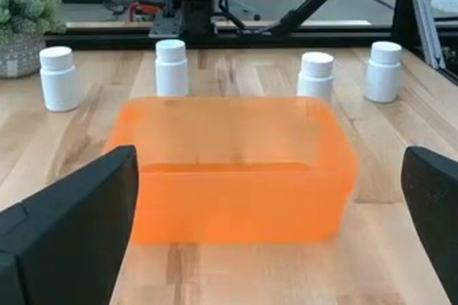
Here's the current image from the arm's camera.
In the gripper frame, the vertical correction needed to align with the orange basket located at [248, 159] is 17 centimetres down.
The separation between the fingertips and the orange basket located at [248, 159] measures 34 centimetres.
